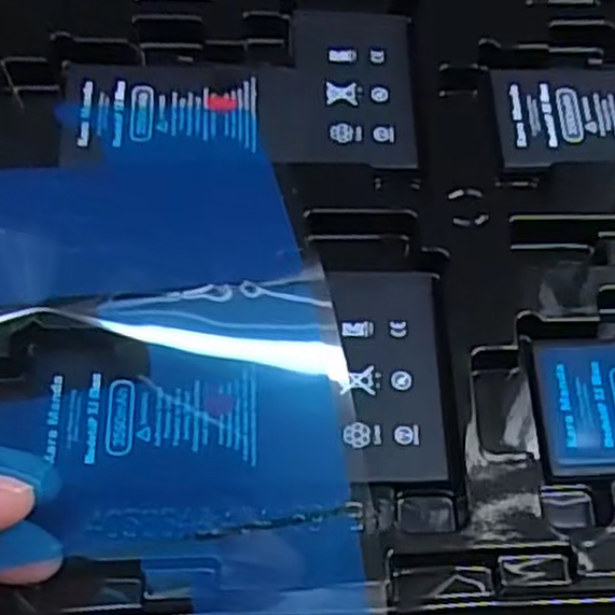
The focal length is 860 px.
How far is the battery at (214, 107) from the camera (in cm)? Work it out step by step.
Endpoints: (65, 80), (411, 92)
Physical span ≈ 10.3 cm
Apparent span = √((411 − 65)² + (92 − 80)²) = 346 px
Distance from the camera = focal length × physical span ÷ apparent span = 860 × 10.3 ÷ 346 = 25.6 cm
